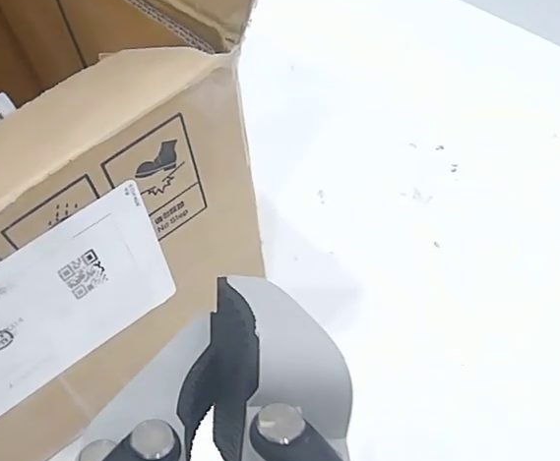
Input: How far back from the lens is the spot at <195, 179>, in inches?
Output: 7.3
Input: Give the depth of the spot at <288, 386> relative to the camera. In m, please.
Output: 0.083
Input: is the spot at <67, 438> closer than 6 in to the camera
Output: no
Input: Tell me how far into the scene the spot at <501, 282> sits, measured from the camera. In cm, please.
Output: 29.0
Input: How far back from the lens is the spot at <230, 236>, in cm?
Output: 22.2
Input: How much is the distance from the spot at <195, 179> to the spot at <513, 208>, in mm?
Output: 226
